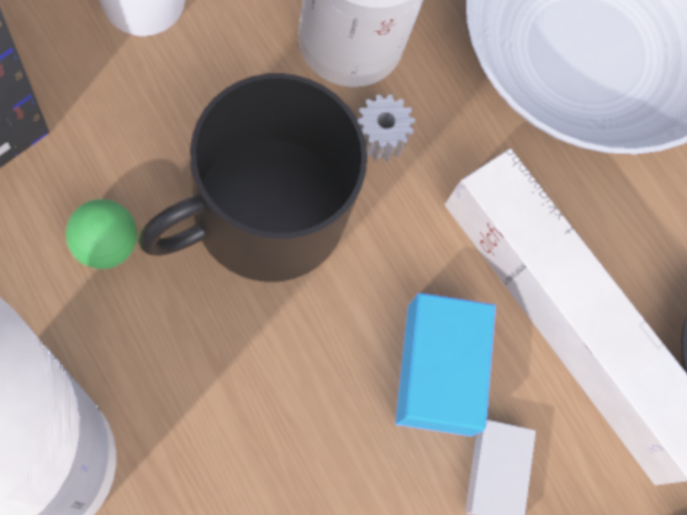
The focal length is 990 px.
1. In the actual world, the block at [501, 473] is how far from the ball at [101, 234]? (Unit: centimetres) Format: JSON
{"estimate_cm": 25.4}
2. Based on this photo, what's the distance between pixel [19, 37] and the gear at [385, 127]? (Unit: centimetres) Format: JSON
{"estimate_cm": 23.4}
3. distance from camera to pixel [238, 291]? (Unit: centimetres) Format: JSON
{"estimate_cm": 57.4}
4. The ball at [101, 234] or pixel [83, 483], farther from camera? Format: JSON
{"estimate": "ball at [101, 234]"}
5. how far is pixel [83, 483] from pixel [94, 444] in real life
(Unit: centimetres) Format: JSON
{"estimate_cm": 1.8}
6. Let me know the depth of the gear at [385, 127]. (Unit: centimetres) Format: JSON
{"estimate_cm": 61.1}
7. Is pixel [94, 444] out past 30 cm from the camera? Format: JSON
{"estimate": true}
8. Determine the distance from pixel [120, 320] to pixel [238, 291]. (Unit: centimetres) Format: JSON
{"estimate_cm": 7.0}
